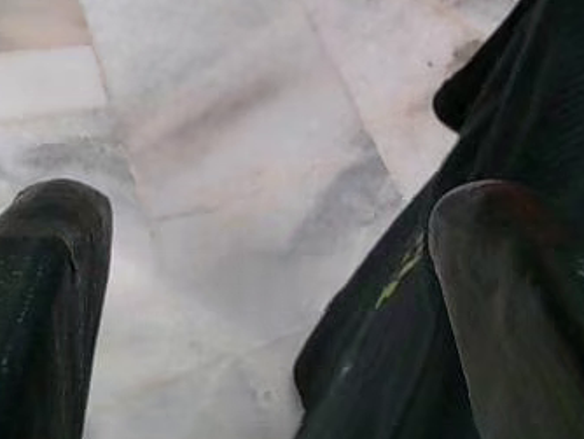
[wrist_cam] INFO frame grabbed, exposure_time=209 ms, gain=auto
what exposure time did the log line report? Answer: 209 ms
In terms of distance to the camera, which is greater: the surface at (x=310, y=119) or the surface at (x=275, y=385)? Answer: The surface at (x=310, y=119)
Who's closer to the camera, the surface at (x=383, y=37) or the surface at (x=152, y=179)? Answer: The surface at (x=152, y=179)
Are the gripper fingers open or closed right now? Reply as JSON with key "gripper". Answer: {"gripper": "open"}
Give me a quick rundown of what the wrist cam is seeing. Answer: The view looks onto a pale, marble-like tiled surface with grey and pinkish veining. Two dark, rounded gripper fingers come in from the lower left and lower right. A dark item with a small yellow-green mark runs diagonally along the right side, partly behind the right finger.
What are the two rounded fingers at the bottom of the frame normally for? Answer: gripping and holding objects
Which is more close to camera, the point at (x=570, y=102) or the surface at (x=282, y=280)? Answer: The point at (x=570, y=102)
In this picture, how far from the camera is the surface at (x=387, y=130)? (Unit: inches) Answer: 38.9 inches
